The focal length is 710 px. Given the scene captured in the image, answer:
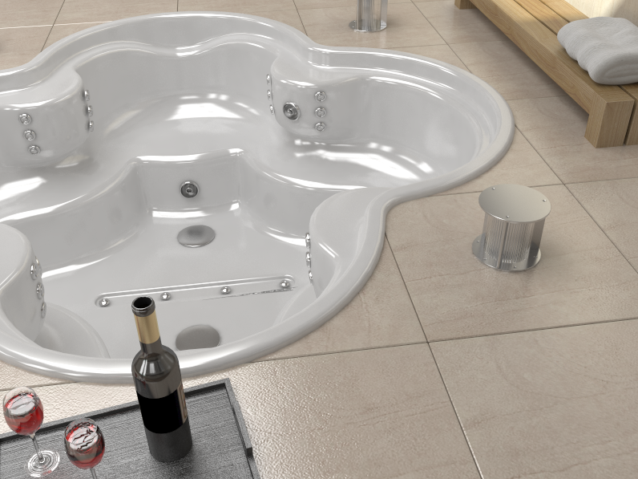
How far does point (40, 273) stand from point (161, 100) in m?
1.36

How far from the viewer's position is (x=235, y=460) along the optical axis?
44.9 inches

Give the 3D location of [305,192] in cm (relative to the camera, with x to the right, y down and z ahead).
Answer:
(-5, -17, 261)

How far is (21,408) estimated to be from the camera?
40.7 inches

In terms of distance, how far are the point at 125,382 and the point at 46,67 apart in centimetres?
164

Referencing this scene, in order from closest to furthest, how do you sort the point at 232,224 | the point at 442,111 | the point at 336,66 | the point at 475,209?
1. the point at 475,209
2. the point at 442,111
3. the point at 336,66
4. the point at 232,224

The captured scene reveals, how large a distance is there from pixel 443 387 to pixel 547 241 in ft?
1.72

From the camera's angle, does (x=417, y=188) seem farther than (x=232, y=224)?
No

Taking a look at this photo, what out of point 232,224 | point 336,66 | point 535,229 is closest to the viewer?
point 535,229

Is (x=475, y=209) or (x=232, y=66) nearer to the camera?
(x=475, y=209)

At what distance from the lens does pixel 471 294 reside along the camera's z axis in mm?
1482

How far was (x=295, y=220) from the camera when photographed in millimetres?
2687

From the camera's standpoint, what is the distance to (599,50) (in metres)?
1.99

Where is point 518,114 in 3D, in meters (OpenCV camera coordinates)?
(0.60, -0.38, 2.15)

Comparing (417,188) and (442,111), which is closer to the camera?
(417,188)

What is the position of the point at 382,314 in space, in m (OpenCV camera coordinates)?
(0.13, 0.15, 1.43)

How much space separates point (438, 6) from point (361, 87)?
71 cm

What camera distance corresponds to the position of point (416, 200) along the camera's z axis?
1773 millimetres

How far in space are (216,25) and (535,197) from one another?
5.94 feet

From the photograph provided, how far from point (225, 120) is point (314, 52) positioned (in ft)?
1.94

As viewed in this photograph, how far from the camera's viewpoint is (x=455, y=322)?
1.41 meters

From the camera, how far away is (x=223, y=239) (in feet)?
8.97

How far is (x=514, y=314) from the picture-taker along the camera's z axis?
1429 mm
